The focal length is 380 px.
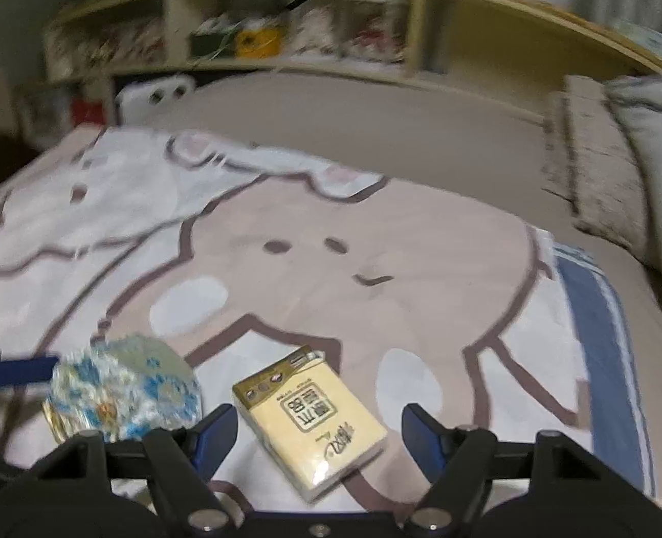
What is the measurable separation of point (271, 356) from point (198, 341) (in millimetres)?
51

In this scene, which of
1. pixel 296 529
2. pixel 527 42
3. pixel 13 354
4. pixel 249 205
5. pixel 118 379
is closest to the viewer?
pixel 296 529

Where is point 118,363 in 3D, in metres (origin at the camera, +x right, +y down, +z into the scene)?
(-0.119, 0.050, 0.186)

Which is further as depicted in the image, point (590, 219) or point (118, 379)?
point (590, 219)

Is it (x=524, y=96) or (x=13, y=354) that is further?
(x=524, y=96)

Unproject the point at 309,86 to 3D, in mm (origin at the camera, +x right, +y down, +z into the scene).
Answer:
(-45, -398, 763)

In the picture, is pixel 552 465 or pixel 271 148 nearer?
pixel 552 465

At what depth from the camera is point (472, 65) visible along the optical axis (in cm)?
94.1

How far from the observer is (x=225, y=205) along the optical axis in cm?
36.8

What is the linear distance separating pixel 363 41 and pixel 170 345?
0.92 meters

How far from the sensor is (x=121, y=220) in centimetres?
34.3

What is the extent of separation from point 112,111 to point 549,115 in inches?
53.24

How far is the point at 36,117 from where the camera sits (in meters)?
1.26

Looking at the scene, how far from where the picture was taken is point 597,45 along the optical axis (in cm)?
68.9

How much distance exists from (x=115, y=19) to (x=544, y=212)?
154.1 centimetres

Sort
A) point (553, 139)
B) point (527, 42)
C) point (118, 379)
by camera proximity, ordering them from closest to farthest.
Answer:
point (118, 379) → point (553, 139) → point (527, 42)

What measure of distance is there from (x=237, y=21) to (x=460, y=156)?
895 millimetres

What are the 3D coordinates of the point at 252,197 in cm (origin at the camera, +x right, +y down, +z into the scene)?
(-7.9, -7.4, 38.1)

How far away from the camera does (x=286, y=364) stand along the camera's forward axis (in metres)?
0.21

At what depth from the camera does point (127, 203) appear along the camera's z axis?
37.0 cm

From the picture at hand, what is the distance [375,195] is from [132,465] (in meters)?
0.35

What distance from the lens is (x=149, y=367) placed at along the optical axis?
0.19m

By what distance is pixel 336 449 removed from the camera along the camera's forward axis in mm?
172
